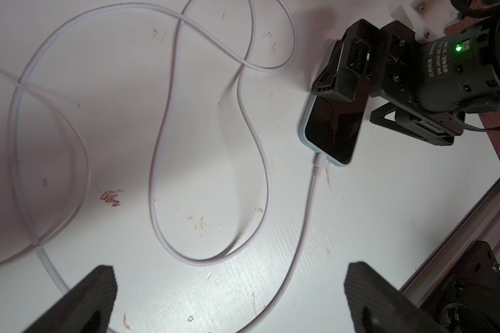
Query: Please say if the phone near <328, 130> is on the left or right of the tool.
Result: right
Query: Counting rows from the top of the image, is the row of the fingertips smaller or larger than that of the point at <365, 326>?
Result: smaller
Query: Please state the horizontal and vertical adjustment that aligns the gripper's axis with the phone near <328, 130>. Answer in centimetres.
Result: 11.5 to the right and 4.2 down
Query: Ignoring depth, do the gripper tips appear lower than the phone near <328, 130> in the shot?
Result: yes
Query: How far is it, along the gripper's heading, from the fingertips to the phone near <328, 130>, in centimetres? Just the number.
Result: 20.2
